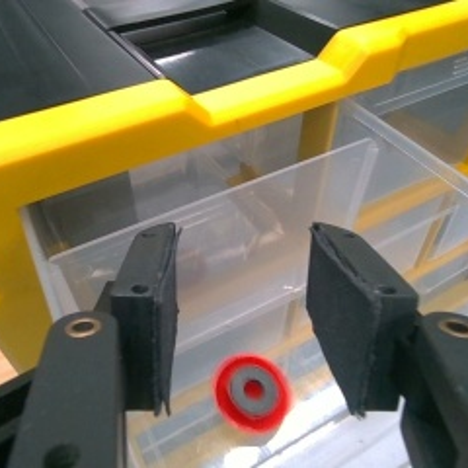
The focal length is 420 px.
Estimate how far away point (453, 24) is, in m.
0.161
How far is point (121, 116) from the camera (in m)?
0.116
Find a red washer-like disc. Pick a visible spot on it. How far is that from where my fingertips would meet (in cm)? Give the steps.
Where the fingertips would meet: pixel (235, 262), depth: about 11.4 cm
Red washer-like disc: pixel (252, 389), depth: about 16.3 cm
Ahead = object depth - fingertip depth = 16.3 - 11.4 = 4.9 cm
Right of the fingertips: about 1.1 cm
Down from the fingertips: about 5.2 cm
Distance = sqrt(ahead^2 + right^2 + down^2) = sqrt(4.9^2 + 1.1^2 + 5.2^2) = 7.2 cm
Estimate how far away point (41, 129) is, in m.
0.111
